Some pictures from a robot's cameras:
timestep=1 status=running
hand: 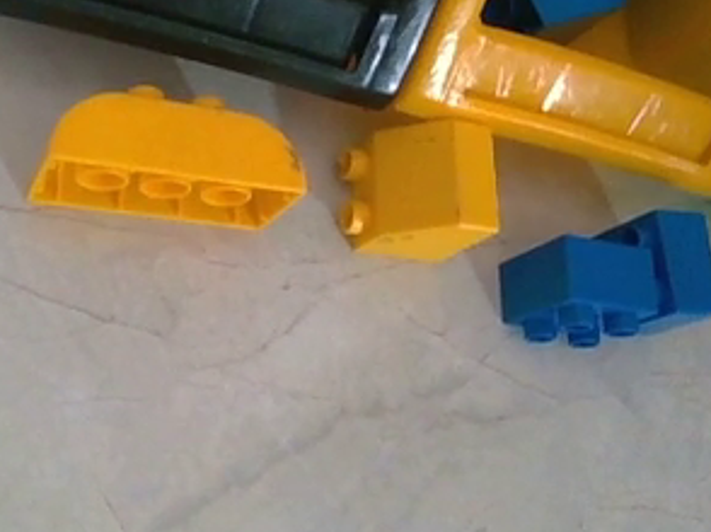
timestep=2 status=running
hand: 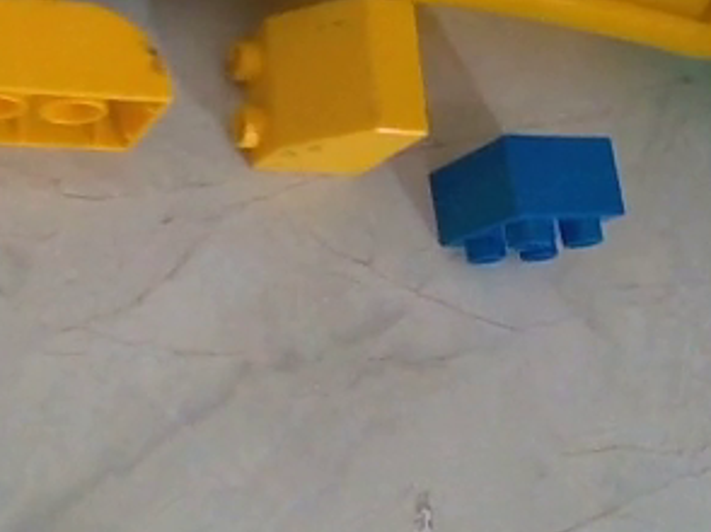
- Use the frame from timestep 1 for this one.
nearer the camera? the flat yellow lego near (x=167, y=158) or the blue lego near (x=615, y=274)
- The flat yellow lego
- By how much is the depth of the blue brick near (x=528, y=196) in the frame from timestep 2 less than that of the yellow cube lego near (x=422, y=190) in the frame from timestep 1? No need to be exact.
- 5cm
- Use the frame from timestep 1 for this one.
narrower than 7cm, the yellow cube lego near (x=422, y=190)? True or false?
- True
